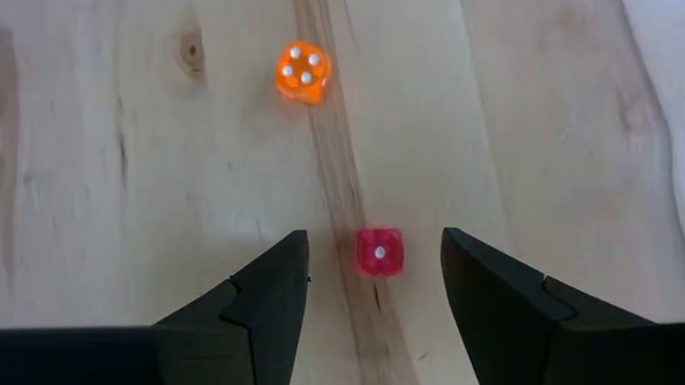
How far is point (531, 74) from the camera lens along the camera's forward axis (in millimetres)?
123

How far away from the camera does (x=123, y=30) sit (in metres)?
0.129

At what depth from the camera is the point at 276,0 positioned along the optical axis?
12.8 cm

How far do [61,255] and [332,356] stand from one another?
9.5cm

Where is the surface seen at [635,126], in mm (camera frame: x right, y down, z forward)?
(96, -22, 120)

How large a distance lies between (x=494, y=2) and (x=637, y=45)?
0.162ft

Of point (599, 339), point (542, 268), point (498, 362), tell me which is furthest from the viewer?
point (542, 268)

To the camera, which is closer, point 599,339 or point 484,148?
point 599,339

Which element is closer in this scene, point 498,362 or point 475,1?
point 498,362

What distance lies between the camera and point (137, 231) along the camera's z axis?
12.4 cm

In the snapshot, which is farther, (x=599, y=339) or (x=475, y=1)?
(x=475, y=1)

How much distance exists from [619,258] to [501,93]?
6.5 centimetres

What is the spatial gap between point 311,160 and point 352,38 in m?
0.044

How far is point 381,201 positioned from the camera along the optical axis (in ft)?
0.398

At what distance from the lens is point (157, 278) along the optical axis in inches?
4.81

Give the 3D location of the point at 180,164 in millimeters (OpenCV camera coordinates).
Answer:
(-54, -9, 125)

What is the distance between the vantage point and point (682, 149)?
11.9 cm

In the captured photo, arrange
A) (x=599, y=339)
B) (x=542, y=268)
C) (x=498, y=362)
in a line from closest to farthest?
(x=599, y=339) < (x=498, y=362) < (x=542, y=268)

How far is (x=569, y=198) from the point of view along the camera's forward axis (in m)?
0.119

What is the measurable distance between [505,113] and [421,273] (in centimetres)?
5.9

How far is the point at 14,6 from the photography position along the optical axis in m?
0.131

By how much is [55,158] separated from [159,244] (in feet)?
0.153

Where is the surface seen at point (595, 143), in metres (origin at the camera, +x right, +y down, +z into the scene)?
(0.083, -0.016, 0.120)
